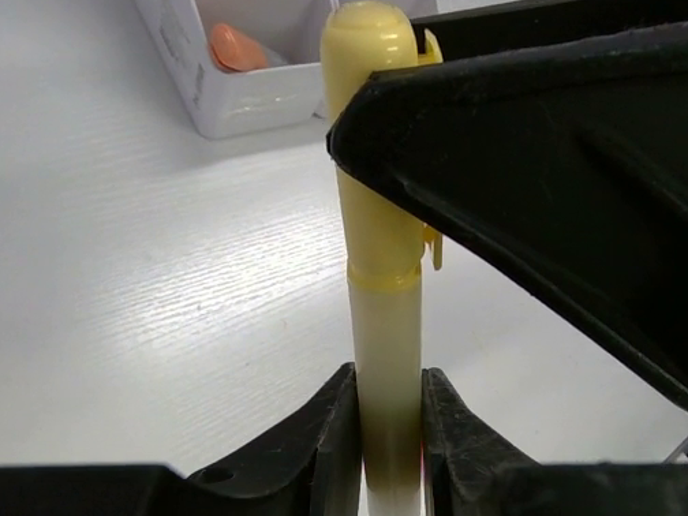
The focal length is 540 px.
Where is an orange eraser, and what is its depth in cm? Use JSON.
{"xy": [234, 47], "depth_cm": 30.2}
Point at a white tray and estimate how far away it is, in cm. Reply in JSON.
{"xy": [234, 112], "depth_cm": 35.3}
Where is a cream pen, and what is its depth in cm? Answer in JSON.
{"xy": [384, 325], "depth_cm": 10.4}
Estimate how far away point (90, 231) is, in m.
0.319
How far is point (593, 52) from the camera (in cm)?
7.0
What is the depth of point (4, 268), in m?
0.292
